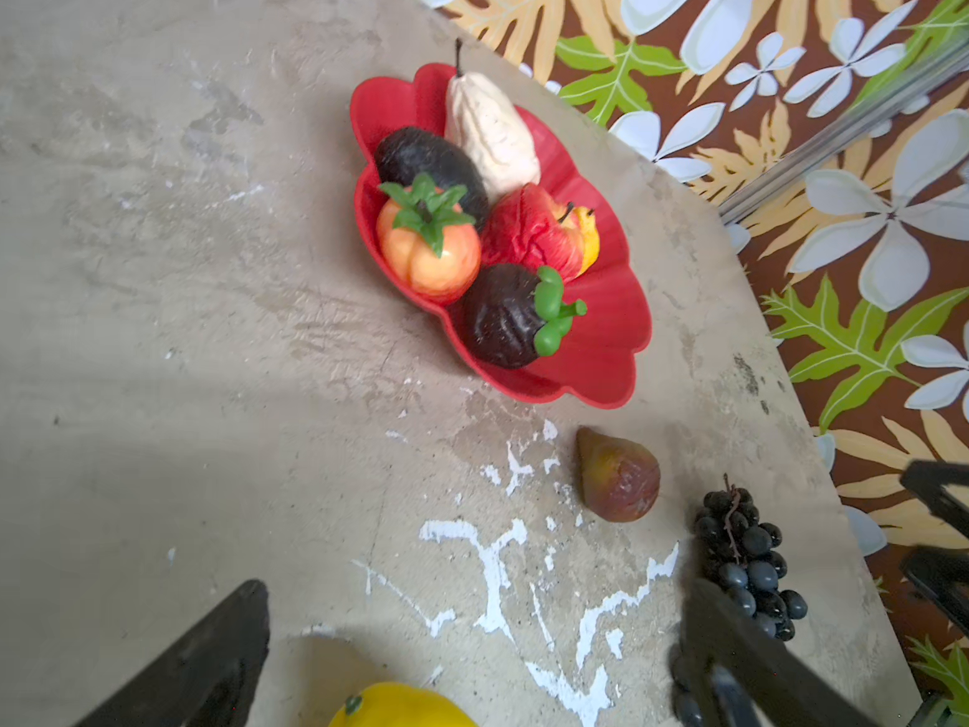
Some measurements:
To help someone find the brown pear-shaped fruit at x=622, y=471, should I tell them to look right of the dark round fruit at x=796, y=606 in the image?
No
To bring the dark round fruit at x=796, y=606 toward the brown pear-shaped fruit at x=622, y=471, should the gripper drag it leftward in the image?
Yes
If the apple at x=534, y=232 slid straight toward the gripper, which way would it move across this image, right or left?
Left
Treated as a south-up map, would the dark round fruit at x=796, y=606 lie to the south of the apple?
No
